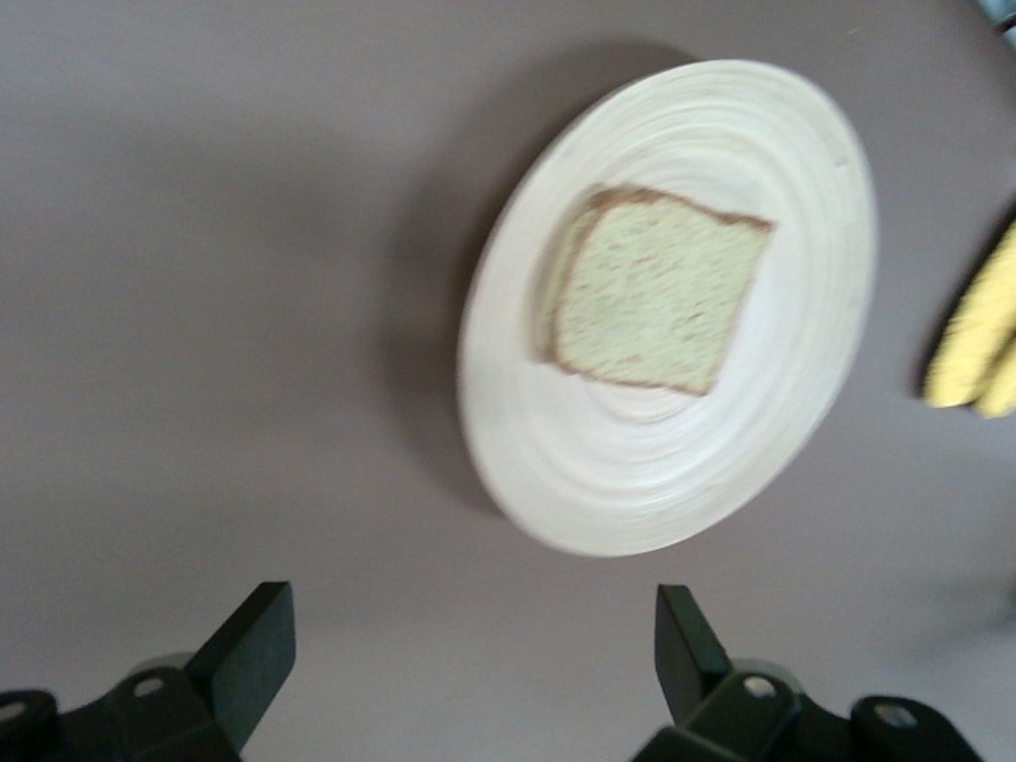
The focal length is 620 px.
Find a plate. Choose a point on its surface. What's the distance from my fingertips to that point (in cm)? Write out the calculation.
Where the fingertips would meet: pixel (474, 620), depth ~ 16.4 cm
Plate: pixel (794, 365), depth ~ 45.1 cm
Ahead = object depth - fingertip depth = 45.1 - 16.4 = 28.7 cm
Right of the fingertips ~ 21.7 cm
Down from the fingertips ~ -7.8 cm
Total distance = sqrt(ahead**2 + right**2 + down**2) = sqrt(28.7**2 + 21.7**2 + (-7.8)**2) = 36.8 cm
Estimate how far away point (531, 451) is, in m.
0.368
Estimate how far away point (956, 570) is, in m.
0.797
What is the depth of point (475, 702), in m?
0.464
